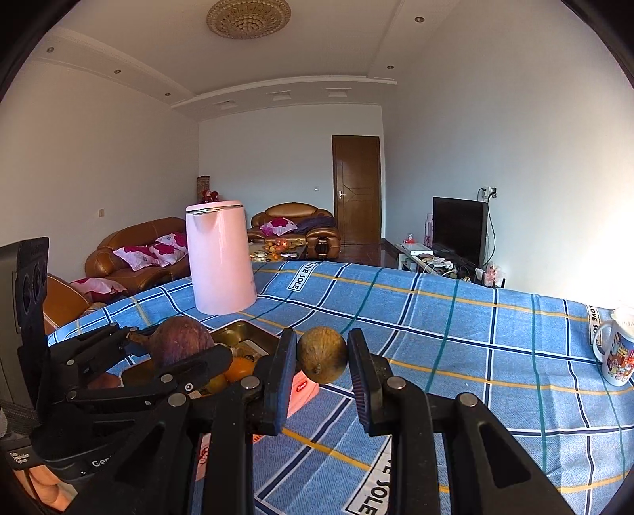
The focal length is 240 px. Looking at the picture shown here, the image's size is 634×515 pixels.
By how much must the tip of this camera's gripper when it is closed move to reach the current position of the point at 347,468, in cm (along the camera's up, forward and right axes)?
(-13.2, 3.0, 2.3)

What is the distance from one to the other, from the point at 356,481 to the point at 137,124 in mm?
4039

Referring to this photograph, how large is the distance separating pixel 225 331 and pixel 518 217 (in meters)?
1.60

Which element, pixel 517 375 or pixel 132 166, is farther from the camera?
pixel 132 166

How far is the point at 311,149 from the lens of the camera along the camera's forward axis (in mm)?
4003

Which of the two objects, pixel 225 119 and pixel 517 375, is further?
pixel 225 119

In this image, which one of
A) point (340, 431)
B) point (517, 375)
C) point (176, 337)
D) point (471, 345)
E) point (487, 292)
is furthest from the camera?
point (487, 292)

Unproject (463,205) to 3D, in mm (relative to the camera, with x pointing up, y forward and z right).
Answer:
(483, 1484, 1029)

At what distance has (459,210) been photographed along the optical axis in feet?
5.10

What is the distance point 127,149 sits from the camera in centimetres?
216.3

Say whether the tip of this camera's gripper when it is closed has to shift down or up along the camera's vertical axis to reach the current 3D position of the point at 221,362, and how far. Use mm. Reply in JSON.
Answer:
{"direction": "down", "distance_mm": 19}

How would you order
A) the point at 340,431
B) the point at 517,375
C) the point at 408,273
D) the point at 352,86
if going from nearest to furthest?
the point at 340,431
the point at 517,375
the point at 408,273
the point at 352,86

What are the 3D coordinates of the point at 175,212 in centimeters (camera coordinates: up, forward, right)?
(100.2, 343.4, -238.7)

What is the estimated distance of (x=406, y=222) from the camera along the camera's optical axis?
3287 mm

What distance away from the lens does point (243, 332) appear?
343mm

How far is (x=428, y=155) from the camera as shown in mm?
2291

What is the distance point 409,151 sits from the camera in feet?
9.24

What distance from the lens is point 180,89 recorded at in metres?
2.43

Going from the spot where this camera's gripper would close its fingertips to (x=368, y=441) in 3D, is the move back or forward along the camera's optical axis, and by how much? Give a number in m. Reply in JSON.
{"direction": "forward", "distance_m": 0.058}

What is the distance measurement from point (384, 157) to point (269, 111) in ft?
7.61

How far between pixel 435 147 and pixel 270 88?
2.68 m

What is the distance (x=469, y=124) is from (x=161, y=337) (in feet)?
7.17

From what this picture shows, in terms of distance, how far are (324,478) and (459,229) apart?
1.83 meters

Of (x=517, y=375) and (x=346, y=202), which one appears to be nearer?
(x=517, y=375)

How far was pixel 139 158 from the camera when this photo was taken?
2434 mm

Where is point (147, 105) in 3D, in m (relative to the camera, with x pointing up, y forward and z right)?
(2.520, 2.286, -2.581)

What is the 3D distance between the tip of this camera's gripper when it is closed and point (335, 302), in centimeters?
32.6
